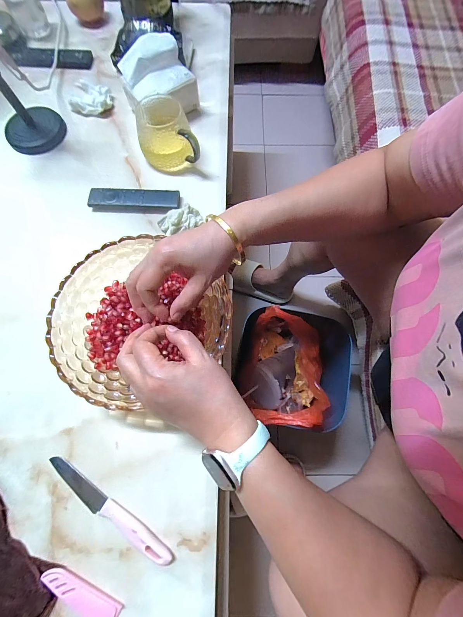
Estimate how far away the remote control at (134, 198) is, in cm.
46.9
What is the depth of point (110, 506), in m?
0.319
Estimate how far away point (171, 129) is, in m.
0.438
